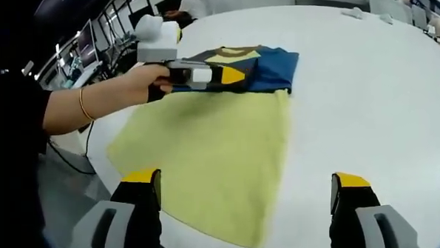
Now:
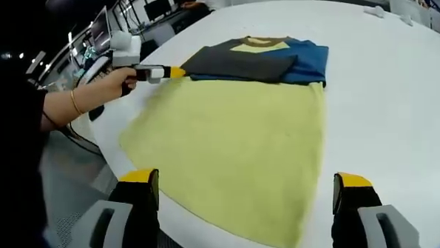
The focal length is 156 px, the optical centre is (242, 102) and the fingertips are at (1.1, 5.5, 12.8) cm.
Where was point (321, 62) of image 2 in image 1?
[288, 69]
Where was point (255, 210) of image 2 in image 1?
[222, 211]
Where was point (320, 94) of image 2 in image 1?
[284, 101]
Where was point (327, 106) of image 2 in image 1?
[292, 113]
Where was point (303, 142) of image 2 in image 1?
[266, 148]
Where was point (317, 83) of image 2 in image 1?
[282, 90]
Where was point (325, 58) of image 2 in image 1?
[293, 64]
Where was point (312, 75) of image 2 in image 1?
[278, 82]
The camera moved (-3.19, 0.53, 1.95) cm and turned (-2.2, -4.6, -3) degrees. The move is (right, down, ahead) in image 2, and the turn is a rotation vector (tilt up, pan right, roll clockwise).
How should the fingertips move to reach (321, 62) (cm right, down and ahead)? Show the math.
In image 1: (288, 69)
Lens distortion: too large to triangulate
Depth ≈ 27.5 cm
Right of the camera ≈ 15.5 cm
Down from the camera ≈ -7.9 cm
From the fingertips = (right, down, depth) - fingertips = (15.5, -7.9, 27.5) - (1.1, 5.5, 12.8) = (14.4, -13.4, 14.7) cm
Between the fingers? no
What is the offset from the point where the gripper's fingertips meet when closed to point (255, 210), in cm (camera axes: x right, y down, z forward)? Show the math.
In image 1: (222, 211)
Lens distortion: too large to triangulate
Depth ≈ 13.7 cm
Right of the camera ≈ 1.4 cm
Down from the camera ≈ 11.5 cm
From the fingertips = (right, down, depth) - fingertips = (1.4, 11.5, 13.7) - (1.1, 5.5, 12.8) = (0.3, 6.0, 0.9) cm
Between the fingers? no
